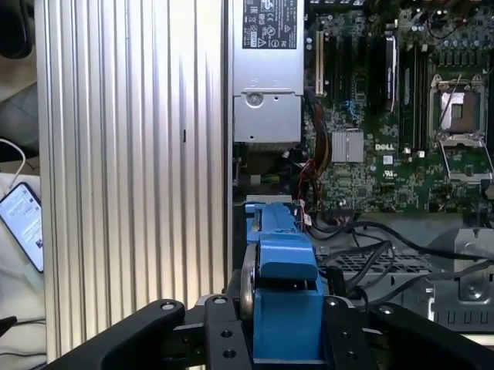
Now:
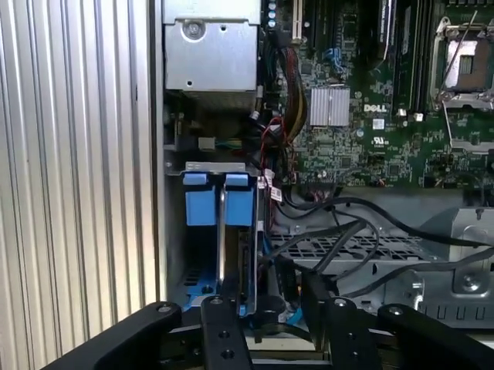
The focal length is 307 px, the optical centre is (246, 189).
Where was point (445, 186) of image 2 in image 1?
[447, 211]
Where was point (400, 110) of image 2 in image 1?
[406, 149]
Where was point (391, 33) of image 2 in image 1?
[396, 92]
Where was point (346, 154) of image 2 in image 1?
[361, 185]
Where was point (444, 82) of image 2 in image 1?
[440, 126]
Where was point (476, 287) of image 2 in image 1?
[479, 295]
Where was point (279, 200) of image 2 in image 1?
[310, 224]
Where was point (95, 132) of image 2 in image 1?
[150, 169]
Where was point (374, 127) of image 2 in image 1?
[384, 162]
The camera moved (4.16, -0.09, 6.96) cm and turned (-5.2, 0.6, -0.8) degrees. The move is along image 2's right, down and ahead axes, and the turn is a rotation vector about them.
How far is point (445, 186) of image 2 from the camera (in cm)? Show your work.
In image 1: (447, 211)
Lens distortion: small
With the camera's turn undone = (447, 211) rotated by (5.2, -0.6, 0.8) degrees = (442, 186)
Disparity in x = 442 - 445 = -3 px, too small to triangulate
Estimated depth ~ 36.1 cm
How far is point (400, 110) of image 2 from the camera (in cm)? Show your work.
In image 1: (406, 149)
Lens distortion: small
With the camera's turn undone = (406, 149) rotated by (5.2, -0.6, 0.8) degrees = (405, 123)
Disparity in y = 123 - 110 = 13 px
Pixels from centre = 123 - 189 = -66 px
Depth = (focal length * move down - pixels from centre * move ahead) / disparity = (307 * (-0.09) - (-66) * 6.96) / 13 = (-27.63 - (-459.36)) / 13 = 431.73 / 13 = 33.2 cm
